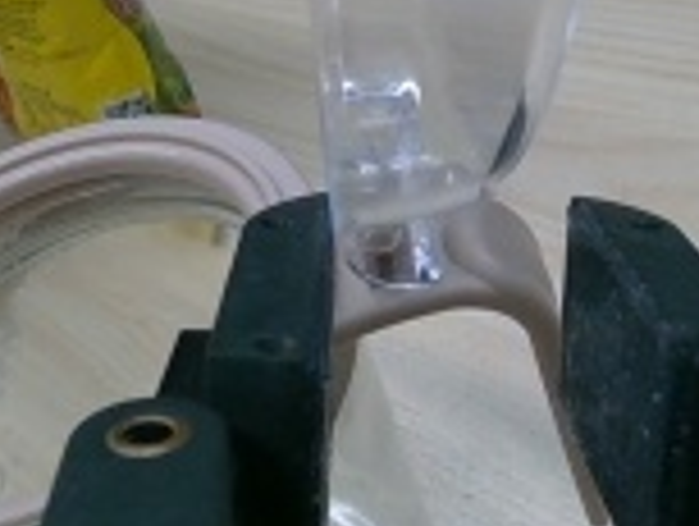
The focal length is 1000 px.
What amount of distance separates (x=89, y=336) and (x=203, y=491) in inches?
8.26

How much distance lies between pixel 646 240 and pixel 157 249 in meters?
0.208

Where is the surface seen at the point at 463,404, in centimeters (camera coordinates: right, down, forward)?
(2.5, 3.1, 22.0)

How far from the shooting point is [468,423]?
216mm

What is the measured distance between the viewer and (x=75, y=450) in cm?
6.8

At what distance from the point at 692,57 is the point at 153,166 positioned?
0.195 meters

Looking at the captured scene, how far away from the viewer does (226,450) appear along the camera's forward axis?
69 millimetres

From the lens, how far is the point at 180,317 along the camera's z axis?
26.2cm

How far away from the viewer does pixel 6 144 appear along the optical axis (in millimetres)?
346

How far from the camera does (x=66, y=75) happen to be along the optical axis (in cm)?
25.0

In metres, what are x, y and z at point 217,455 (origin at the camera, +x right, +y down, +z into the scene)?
(-0.009, 0.013, 0.068)

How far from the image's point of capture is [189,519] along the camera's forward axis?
0.062 metres

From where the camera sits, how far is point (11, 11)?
9.47 inches

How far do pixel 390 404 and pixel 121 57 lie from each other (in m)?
0.108

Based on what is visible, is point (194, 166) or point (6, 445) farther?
point (6, 445)

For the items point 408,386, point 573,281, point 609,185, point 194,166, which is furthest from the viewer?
point 609,185

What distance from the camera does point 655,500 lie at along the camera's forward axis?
79mm

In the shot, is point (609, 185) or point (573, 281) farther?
point (609, 185)

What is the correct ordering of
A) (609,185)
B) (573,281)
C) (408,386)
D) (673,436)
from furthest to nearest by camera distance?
(609,185) > (408,386) > (573,281) > (673,436)

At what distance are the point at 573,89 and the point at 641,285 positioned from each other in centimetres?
21.5

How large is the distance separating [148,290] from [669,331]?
0.212 m

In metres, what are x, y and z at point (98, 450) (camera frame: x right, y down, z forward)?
(-0.017, 0.013, 0.069)
